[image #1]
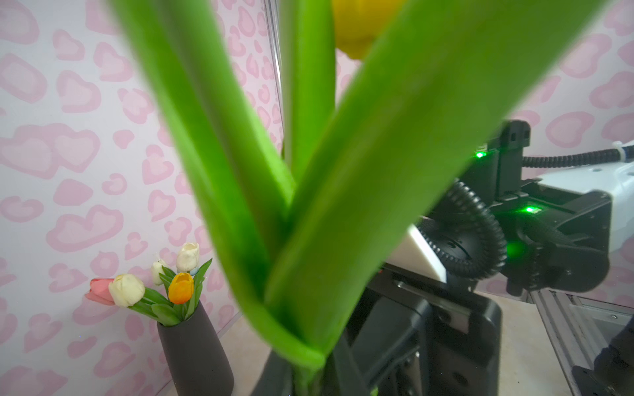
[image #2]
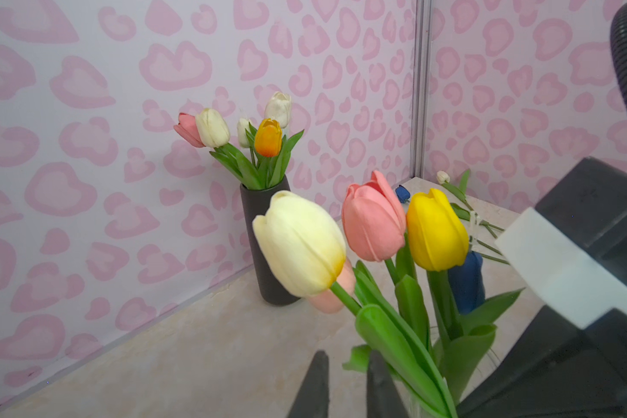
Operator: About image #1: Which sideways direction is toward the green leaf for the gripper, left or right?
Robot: left
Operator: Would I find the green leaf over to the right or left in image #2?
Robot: right
